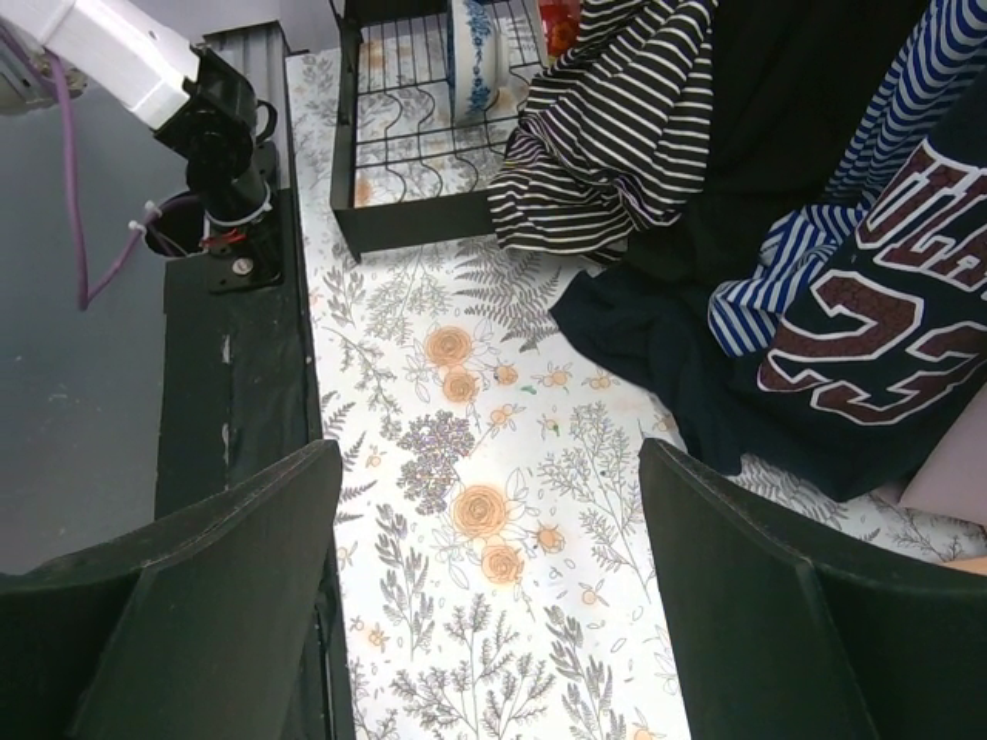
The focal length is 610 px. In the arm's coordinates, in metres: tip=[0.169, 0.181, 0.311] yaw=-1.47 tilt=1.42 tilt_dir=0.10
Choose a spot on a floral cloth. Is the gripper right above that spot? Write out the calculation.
Floral cloth: pixel (505, 617)
Where the gripper would land: (510, 637)
Gap right in the picture ≈ -0.003 m
Gap up in the picture ≈ 0.012 m
Picture right, in the arm's axes = (cos(yaw), sin(yaw)) = (cos(-1.47), sin(-1.47)) = (0.101, -0.995)
Picture up, in the arm's axes = (-sin(yaw), cos(yaw)) = (0.995, 0.101)
Move = gap right · picture right + gap up · picture up = -0.003 · (0.101, -0.995) + 0.012 · (0.995, 0.101) = (0.012, 0.004) m
New position = tip + move = (0.169, 0.181) + (0.012, 0.004) = (0.181, 0.185) m
Distance to move = √(0.012² + 0.004²) = 0.013 m
Lined up (within 0.02 m)? 0.013 < 0.02, so yes
